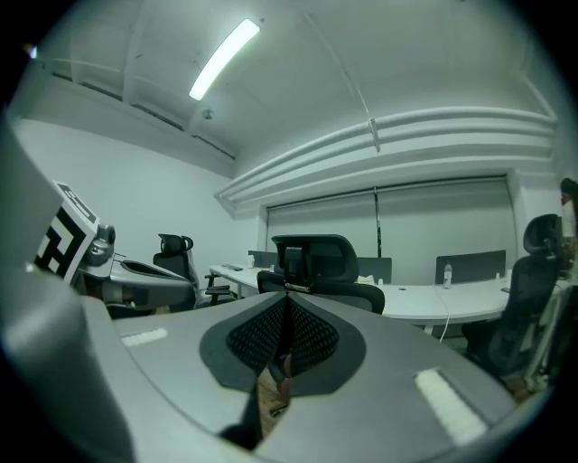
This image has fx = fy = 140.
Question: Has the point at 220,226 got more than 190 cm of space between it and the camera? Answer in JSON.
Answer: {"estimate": true}

